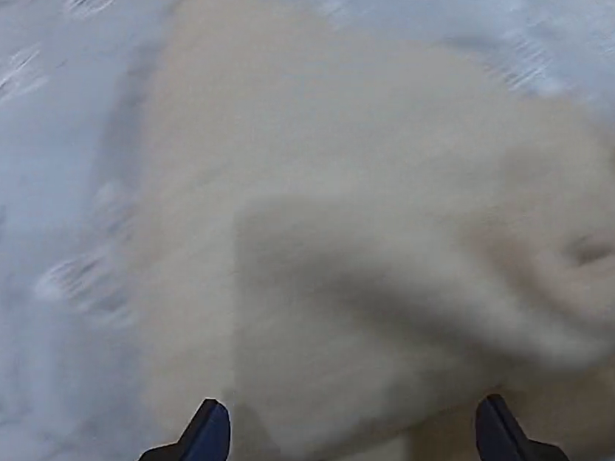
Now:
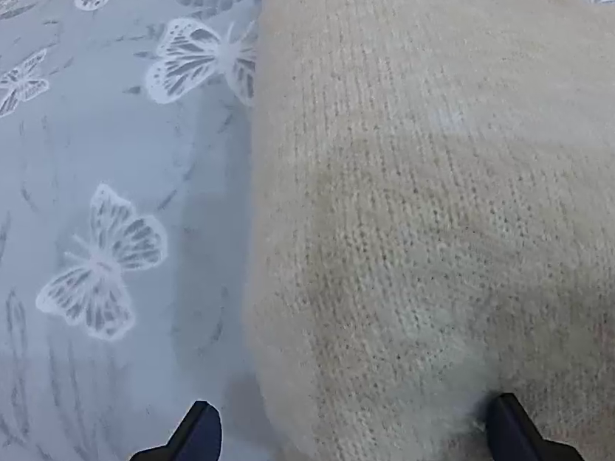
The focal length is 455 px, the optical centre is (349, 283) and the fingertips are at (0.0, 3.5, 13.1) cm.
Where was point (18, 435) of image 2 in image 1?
[15, 416]
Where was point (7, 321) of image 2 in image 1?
[5, 302]
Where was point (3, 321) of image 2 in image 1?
[0, 302]
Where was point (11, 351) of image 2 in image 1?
[9, 331]
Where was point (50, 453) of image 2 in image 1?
[53, 434]
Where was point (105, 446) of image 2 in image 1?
[117, 424]
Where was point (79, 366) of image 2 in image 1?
[89, 347]
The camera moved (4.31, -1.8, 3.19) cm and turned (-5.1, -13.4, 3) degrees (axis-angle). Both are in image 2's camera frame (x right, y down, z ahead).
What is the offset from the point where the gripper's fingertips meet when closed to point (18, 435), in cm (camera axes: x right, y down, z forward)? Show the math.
Same point in image 1: (15, 416)
Lens distortion: too large to triangulate
Estimated depth ≈ 14.8 cm
Right of the camera ≈ -14.1 cm
Down from the camera ≈ 6.5 cm
Offset = (right, down, depth) - fingertips = (-14.1, 6.5, 14.8) - (0.0, 3.5, 13.1) = (-14.1, 3.0, 1.7) cm
Between the fingers? no
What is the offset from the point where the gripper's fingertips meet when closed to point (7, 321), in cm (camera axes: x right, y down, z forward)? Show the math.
Same point in image 1: (5, 302)
Lens distortion: too large to triangulate
Estimated depth ≈ 16.8 cm
Right of the camera ≈ -16.0 cm
Down from the camera ≈ 1.8 cm
Offset = (right, down, depth) - fingertips = (-16.0, 1.8, 16.8) - (0.0, 3.5, 13.1) = (-16.0, -1.7, 3.7) cm
Between the fingers? no
